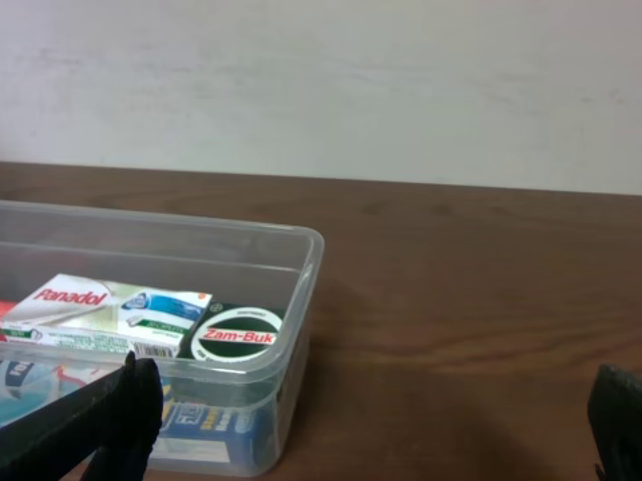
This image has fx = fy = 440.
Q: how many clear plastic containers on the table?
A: There is one clear plastic container.
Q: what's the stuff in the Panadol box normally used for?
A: relieving pain and fever
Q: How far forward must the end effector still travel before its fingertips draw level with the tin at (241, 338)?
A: ~14.7 cm
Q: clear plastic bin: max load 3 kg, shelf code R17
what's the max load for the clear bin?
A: 3 kg
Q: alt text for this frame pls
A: A clear plastic container holding medicine packages sits on a brown wooden surface against a pale wall.
